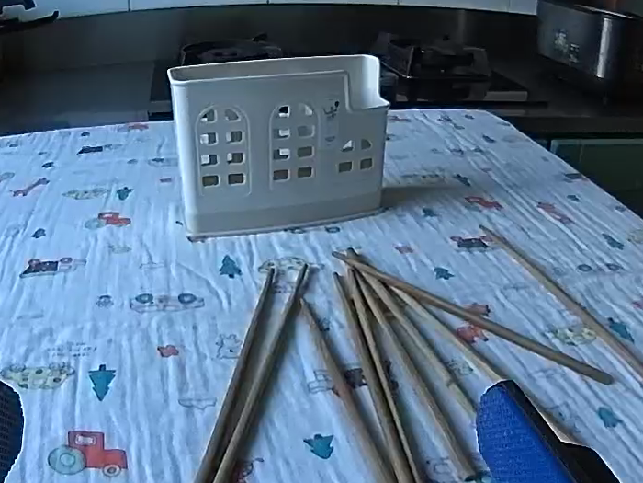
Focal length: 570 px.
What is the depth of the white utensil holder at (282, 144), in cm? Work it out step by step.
Physical span ≈ 19.0 cm
Edges: (178, 152), (385, 135)
Span in pixels = sqrt((385 - 178)^2 + (152 - 135)^2) = 208 px
Depth = focal length * physical span / span in pixels = 570 * 19.0 / 208 = 52.1 cm
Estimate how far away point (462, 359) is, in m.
0.358
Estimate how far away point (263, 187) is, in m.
0.504
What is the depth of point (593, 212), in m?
0.544
